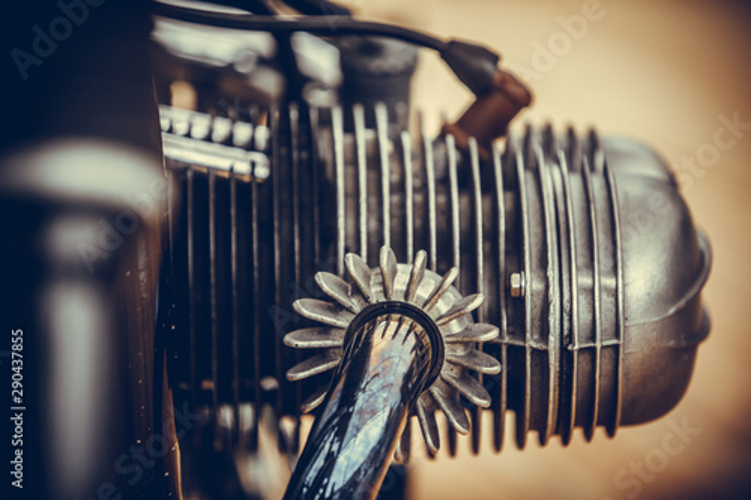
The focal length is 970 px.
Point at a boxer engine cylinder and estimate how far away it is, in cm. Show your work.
Pixel: (469, 216)
Edges: (171, 239), (699, 293)
Size in the image = sqrt((699 - 171)^2 + (293 - 239)^2) = 531 px
True size ≈ 26.6 cm
Distance = focal length * true size / size in the image = 970 * 26.6 / 531 = 48.6 cm
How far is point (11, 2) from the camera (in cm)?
41.1
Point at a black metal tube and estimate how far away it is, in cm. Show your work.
Pixel: (367, 403)
Edges: (319, 499), (413, 307)
Size in the image = sqrt((413 - 319)^2 + (499 - 307)^2) = 214 px
True size ≈ 8.8 cm
Distance = focal length * true size / size in the image = 970 * 8.8 / 214 = 39.9 cm
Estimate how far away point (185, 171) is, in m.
0.491
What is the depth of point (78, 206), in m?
0.403
